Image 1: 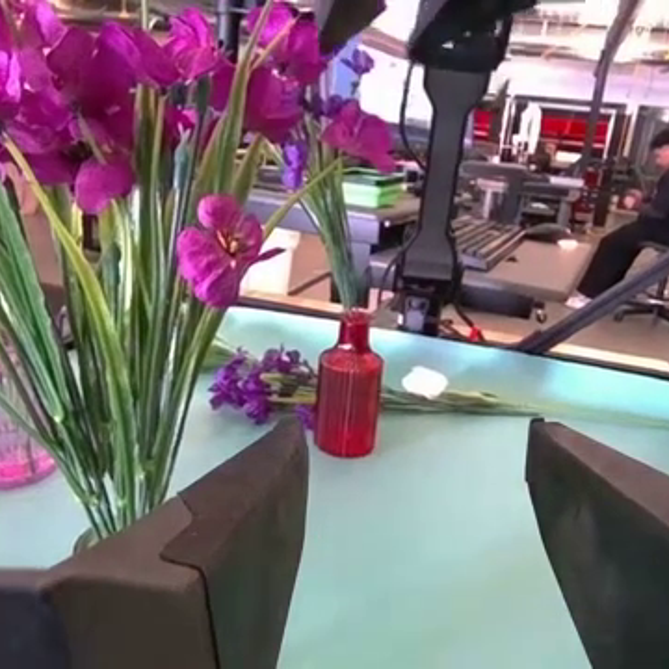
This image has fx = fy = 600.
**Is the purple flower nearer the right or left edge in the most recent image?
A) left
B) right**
A)

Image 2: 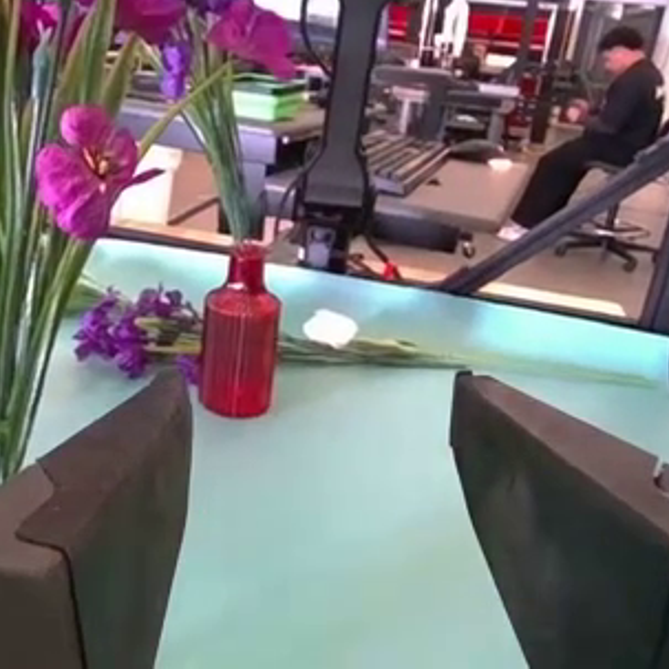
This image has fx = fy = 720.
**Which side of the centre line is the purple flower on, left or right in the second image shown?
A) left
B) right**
A)

